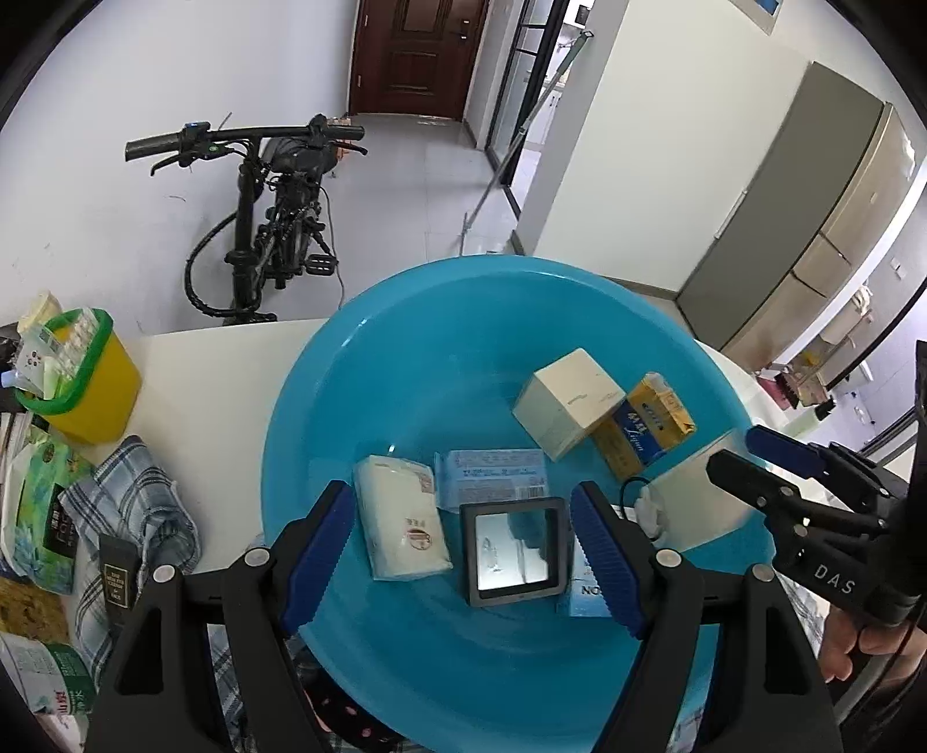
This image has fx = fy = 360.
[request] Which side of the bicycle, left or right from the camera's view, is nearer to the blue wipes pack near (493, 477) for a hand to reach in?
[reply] right
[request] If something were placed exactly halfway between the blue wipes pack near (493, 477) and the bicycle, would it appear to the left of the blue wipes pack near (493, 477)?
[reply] yes
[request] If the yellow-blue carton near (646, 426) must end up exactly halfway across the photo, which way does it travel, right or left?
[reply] left
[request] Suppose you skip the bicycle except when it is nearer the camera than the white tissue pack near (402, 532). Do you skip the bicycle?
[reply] yes
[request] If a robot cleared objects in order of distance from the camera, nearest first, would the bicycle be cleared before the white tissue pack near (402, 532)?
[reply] no
